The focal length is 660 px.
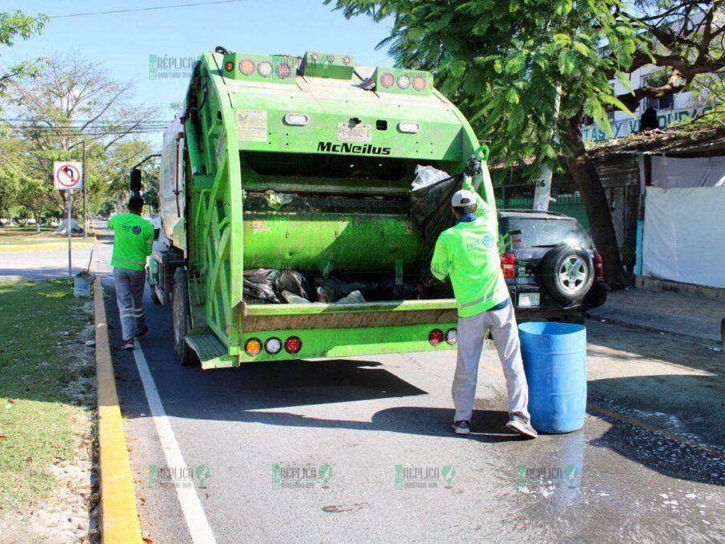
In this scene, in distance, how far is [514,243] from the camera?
8187 millimetres

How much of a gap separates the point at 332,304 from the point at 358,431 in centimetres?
100

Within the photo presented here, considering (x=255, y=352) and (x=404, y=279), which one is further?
(x=404, y=279)

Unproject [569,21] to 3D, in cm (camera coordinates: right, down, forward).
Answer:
(303, -366, 967)

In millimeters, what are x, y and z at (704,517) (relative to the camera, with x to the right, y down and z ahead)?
(1891, 1356, 3656)

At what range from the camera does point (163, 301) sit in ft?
28.9

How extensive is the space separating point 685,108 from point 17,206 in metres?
49.3

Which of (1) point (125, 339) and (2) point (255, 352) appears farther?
(1) point (125, 339)

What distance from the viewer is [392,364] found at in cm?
730

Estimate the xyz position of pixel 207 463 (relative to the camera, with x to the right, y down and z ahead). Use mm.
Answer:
(-1043, 1293, 4473)

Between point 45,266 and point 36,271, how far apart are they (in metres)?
2.09

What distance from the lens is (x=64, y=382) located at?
239 inches

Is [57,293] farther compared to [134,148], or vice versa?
[134,148]

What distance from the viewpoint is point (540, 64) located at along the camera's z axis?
29.6 feet

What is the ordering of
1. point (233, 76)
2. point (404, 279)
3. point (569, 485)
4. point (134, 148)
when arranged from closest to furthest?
point (569, 485) → point (233, 76) → point (404, 279) → point (134, 148)

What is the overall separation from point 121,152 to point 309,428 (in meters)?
40.4

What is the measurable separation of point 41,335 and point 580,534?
6863 millimetres

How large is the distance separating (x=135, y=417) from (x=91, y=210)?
2063 inches

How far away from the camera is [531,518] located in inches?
145

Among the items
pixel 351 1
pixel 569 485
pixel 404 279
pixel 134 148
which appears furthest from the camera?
pixel 134 148

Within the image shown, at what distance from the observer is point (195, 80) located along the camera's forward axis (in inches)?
274

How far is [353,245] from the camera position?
6.63 m

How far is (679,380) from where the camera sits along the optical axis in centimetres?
668
